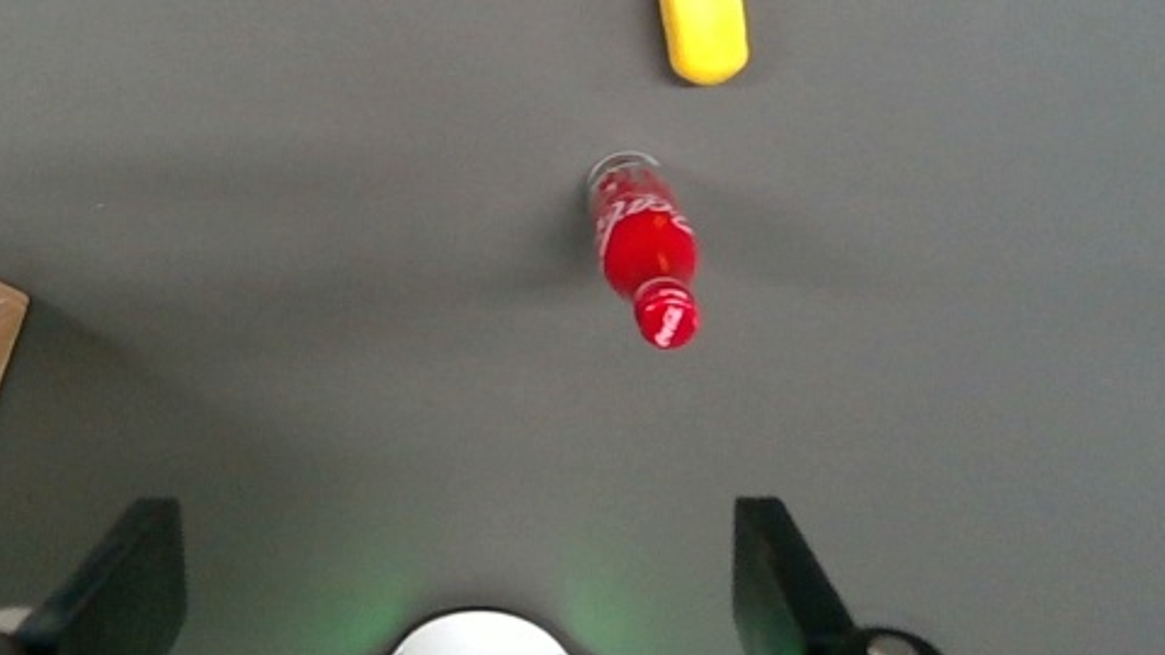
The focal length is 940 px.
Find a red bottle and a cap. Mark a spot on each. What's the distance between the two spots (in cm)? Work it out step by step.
Red bottle: pixel (644, 231), depth: about 47.7 cm
Cap: pixel (666, 304), depth: about 42.5 cm
Offset in the image plane: about 3.1 cm
Depth offset = 47.7 - 42.5 = 5.2 cm
Distance = sqrt(offset in the image plane^2 + depth offset^2) = sqrt(3.1^2 + 5.2^2) = 6.1 cm
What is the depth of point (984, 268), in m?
0.616
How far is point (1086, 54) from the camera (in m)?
0.570
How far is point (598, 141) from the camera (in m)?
0.588
